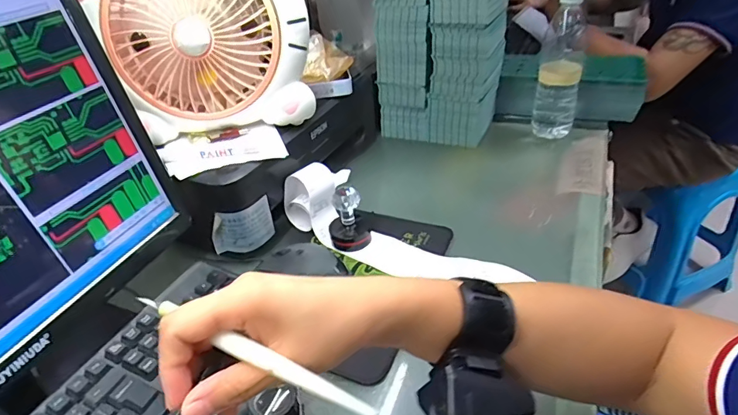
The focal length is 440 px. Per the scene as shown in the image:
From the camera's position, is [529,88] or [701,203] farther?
[701,203]

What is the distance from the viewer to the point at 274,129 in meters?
0.580

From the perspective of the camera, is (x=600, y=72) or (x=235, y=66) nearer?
(x=235, y=66)

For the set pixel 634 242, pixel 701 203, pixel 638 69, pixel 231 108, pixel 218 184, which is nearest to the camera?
pixel 218 184

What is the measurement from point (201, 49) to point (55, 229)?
24.6 cm

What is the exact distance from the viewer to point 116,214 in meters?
0.440

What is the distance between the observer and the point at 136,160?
0.459 m

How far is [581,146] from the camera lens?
2.360 feet

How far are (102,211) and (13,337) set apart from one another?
0.433 ft

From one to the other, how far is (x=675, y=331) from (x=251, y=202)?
42.4 centimetres

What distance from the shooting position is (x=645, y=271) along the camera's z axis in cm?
131.4

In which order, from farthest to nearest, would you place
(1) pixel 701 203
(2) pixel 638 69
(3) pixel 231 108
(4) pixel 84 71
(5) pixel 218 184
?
(1) pixel 701 203 > (2) pixel 638 69 > (3) pixel 231 108 > (5) pixel 218 184 > (4) pixel 84 71

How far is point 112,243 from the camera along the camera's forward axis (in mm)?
437

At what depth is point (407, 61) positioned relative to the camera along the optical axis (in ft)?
2.410

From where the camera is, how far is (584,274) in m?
0.505

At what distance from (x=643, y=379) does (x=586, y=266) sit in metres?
0.222

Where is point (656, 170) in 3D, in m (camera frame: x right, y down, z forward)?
(0.666, -0.086, 1.067)

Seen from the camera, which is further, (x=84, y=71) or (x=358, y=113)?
(x=358, y=113)

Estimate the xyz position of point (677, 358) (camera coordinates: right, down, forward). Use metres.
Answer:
(0.202, 0.099, 0.299)

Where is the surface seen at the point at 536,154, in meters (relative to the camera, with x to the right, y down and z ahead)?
(0.287, -0.091, 0.780)

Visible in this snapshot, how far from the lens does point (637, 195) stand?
3.855 feet

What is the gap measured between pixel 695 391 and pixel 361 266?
1.079 feet

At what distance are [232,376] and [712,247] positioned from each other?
158.3 centimetres
